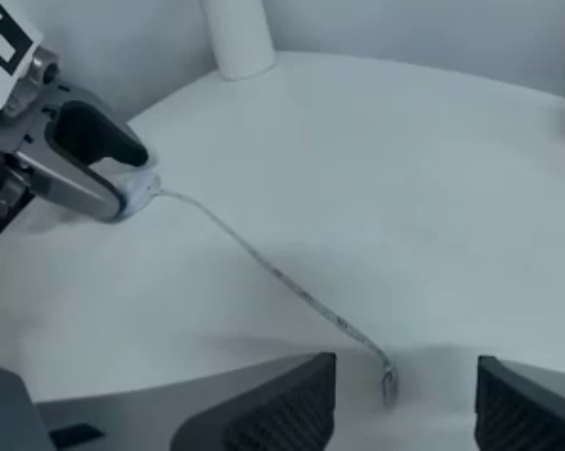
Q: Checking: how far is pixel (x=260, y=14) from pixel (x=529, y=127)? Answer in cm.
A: 42.2 centimetres
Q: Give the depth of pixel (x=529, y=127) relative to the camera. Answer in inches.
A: 7.6 inches
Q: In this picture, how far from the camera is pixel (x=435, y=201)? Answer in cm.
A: 17.7 centimetres
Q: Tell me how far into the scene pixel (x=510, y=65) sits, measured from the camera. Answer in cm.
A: 46.4 centimetres
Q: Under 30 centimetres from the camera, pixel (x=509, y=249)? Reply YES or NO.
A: YES
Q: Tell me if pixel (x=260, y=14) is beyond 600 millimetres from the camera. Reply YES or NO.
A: NO
